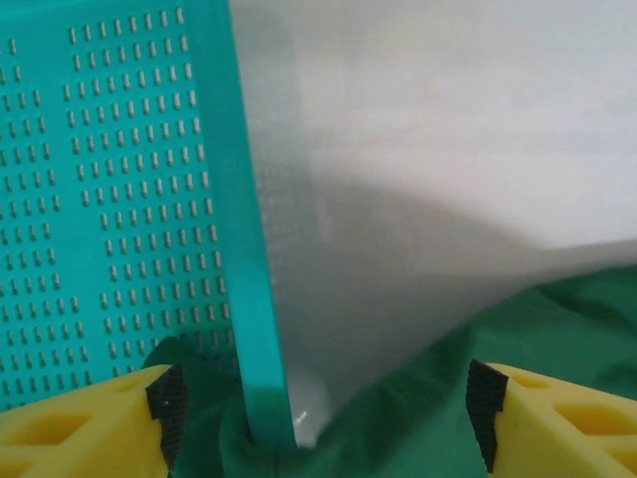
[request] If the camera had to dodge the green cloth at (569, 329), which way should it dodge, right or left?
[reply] Left
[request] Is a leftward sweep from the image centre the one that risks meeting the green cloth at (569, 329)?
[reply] No
